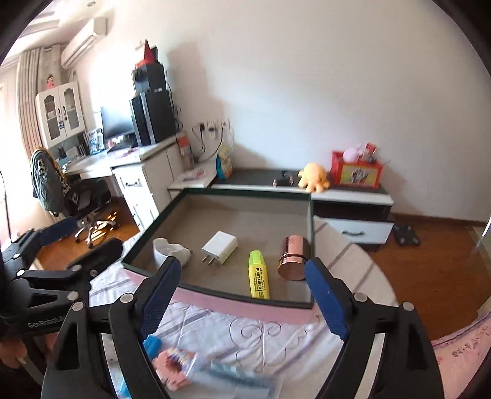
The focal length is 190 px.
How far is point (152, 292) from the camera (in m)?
0.07
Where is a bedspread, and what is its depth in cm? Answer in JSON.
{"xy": [270, 335], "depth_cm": 20.0}
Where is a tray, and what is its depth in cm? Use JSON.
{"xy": [245, 302], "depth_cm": 19.9}
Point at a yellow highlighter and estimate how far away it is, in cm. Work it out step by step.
Pixel: (258, 278)
Edge pixels: (248, 276), (267, 274)
Span in the image = √((267 - 248)² + (276 - 274)²) = 19 px
Real span ≈ 2.7 cm
Distance = focal length × real span / span in the image = 190 × 2.7 / 19 = 27.0 cm
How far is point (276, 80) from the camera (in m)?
1.02
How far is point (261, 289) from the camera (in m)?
0.24
